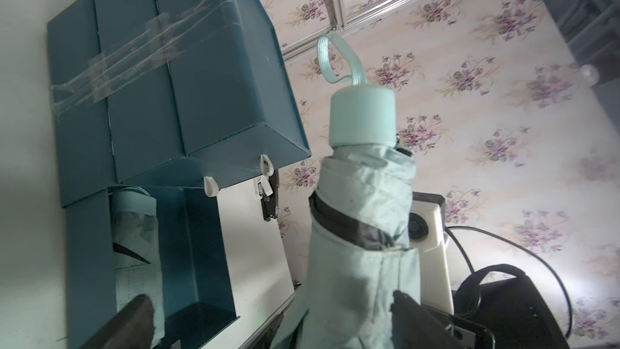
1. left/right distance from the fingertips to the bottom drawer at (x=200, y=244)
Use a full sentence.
The lateral offset of the bottom drawer at (x=200, y=244) from the gripper fingertips is 0.119 m left.
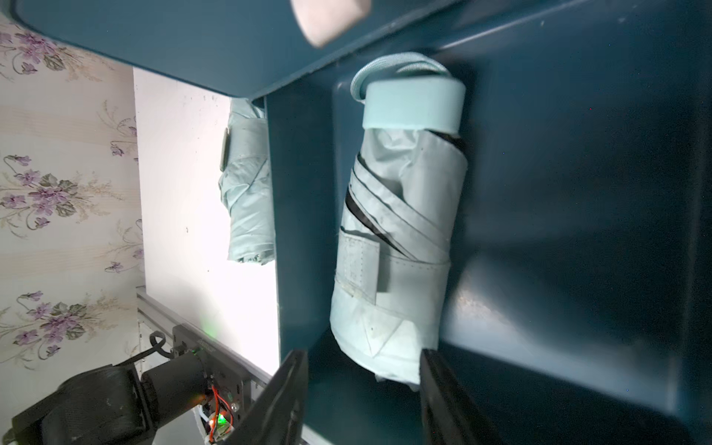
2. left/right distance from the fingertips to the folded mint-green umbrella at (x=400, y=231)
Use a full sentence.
The lateral offset of the folded mint-green umbrella at (x=400, y=231) from the gripper fingertips is 0.020 m right.
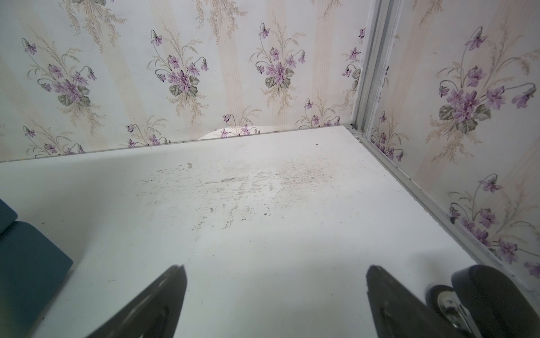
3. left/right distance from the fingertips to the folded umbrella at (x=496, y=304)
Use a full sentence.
The lateral offset of the folded umbrella at (x=496, y=304) from the gripper fingertips is 0.148 m right.
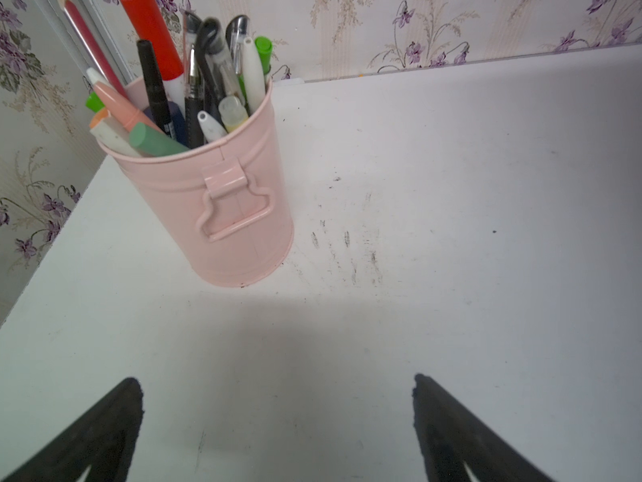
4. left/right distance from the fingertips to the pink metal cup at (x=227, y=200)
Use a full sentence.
The lateral offset of the pink metal cup at (x=227, y=200) from the gripper fingertips is 0.028 m left.
